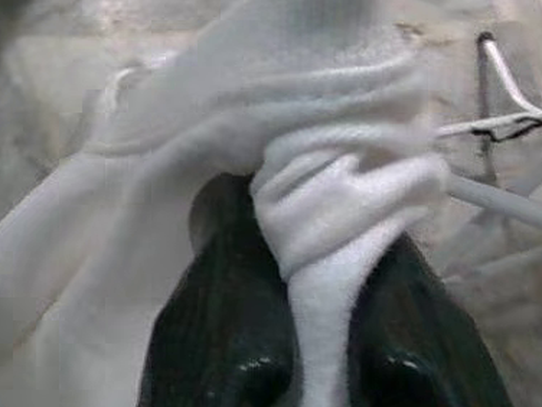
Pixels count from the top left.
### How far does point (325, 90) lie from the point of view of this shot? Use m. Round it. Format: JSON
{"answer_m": 0.07}

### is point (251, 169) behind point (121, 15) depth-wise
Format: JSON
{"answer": false}

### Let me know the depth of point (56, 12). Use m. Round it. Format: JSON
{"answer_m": 0.84}

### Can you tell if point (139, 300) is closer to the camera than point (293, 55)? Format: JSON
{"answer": false}

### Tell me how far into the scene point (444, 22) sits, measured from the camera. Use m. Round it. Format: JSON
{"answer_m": 1.14}

